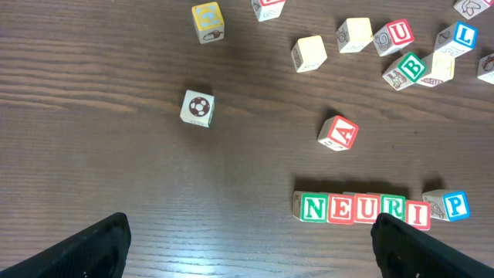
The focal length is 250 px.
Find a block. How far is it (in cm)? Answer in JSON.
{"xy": [206, 12], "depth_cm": 27.8}
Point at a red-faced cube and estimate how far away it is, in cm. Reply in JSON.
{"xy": [340, 130], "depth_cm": 27.9}
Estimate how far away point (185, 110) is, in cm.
26.1
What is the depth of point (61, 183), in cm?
26.6
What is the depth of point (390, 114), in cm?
32.3
